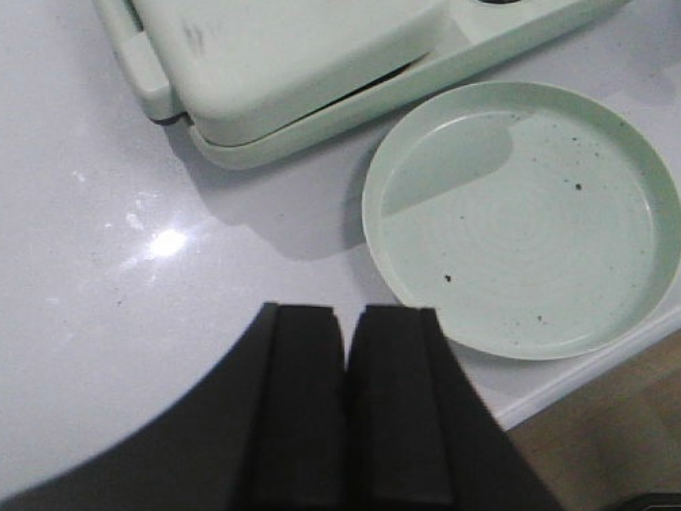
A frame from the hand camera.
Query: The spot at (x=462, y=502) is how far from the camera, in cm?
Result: Close to 7.2 cm.
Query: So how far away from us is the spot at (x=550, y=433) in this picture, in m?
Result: 1.094 m or so.
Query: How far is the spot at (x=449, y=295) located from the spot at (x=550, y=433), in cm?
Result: About 80.6 cm, straight-line.
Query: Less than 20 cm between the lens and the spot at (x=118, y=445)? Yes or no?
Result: yes
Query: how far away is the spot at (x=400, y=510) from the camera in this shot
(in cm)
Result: Around 7.3 cm.
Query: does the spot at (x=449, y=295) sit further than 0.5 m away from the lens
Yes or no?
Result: no
